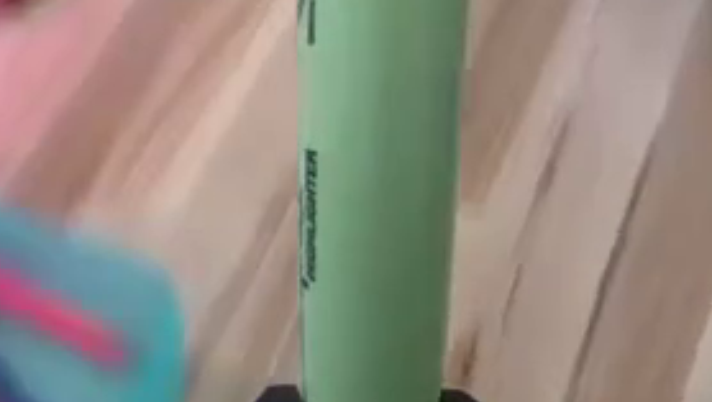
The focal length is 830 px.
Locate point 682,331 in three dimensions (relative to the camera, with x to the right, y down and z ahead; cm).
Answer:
(12.9, 5.2, 33.3)

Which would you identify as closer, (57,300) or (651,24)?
(57,300)

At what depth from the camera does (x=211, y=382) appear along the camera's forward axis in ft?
1.07

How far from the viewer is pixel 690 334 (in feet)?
1.09

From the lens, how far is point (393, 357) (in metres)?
0.09

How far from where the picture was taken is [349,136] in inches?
3.23

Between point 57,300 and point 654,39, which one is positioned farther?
point 654,39

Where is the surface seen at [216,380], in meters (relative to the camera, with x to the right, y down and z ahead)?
(-0.056, 0.072, 0.326)

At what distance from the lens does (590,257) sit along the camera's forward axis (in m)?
0.35

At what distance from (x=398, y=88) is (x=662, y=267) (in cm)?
29.4

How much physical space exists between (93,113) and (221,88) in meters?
0.06

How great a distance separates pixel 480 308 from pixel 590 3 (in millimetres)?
164

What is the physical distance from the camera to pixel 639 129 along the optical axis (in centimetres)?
37.7

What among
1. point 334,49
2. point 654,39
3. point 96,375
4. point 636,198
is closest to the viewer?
point 334,49

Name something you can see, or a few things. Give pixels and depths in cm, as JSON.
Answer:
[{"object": "green marker", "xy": [380, 160], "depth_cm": 8.2}]

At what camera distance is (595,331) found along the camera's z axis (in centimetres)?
33.4

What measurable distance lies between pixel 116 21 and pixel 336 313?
1.169ft

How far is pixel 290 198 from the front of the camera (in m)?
0.36
